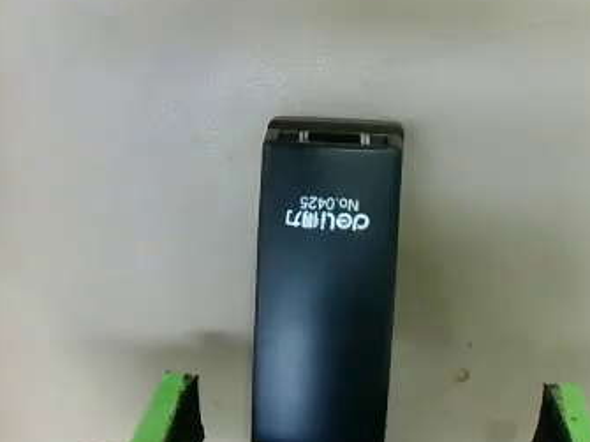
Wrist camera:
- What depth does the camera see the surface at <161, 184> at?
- 16.1 centimeters
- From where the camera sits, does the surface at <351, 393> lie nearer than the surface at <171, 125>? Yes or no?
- yes
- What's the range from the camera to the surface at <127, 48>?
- 15.3 centimeters
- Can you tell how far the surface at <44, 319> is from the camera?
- 17.5 centimeters
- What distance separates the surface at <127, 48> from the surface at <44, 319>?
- 8.1 centimeters
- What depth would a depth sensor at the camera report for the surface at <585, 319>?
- 16.0 centimeters
